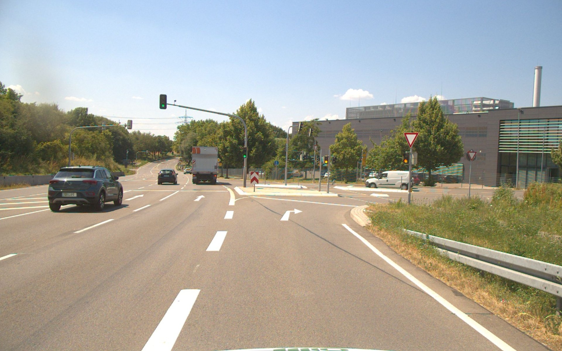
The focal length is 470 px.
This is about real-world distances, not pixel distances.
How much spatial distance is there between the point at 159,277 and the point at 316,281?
7.35 feet

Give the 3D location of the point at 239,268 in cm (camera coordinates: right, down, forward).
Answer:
(-65, 139, 740)

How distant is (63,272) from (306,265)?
12.2ft

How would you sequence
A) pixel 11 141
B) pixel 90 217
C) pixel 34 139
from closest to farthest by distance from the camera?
pixel 90 217
pixel 11 141
pixel 34 139

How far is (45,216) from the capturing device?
580 inches

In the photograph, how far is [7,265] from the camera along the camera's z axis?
7501 millimetres

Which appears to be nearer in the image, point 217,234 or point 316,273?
point 316,273

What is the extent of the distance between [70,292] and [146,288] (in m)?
0.91

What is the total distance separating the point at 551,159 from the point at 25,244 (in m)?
49.9

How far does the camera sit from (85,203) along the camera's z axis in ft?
51.8

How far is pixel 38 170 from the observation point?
45.2m

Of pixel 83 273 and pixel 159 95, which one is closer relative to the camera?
pixel 83 273

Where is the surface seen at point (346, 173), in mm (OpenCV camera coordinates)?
(8677, -303, 62763)

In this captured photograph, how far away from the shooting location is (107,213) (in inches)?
637

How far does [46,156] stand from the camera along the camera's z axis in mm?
52206

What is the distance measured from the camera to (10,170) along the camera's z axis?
3881 cm

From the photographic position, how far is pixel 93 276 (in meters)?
6.76

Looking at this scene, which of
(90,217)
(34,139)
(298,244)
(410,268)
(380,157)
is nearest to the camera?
(410,268)

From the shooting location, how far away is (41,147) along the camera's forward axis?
50471mm

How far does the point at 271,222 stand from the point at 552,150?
43674 millimetres

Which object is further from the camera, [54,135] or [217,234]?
[54,135]

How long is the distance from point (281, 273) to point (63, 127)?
2176 inches

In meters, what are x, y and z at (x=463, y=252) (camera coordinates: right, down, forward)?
(2.95, 1.19, 7.64)
